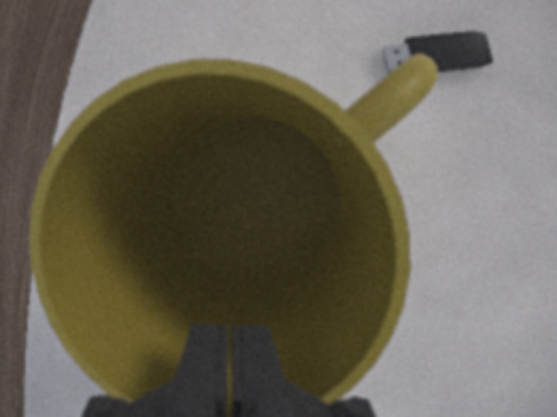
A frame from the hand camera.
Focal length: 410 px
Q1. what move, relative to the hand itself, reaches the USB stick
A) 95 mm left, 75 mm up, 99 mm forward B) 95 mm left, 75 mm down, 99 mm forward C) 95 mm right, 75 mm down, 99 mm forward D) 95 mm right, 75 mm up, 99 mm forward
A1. D

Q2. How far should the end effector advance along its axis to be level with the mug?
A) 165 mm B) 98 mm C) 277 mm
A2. B

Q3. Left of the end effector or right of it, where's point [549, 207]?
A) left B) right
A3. B

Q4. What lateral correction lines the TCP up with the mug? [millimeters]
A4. 2 mm left

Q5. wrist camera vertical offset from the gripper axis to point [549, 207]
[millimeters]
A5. 9 mm up

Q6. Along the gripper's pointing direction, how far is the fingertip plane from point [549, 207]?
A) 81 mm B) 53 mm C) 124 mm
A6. A

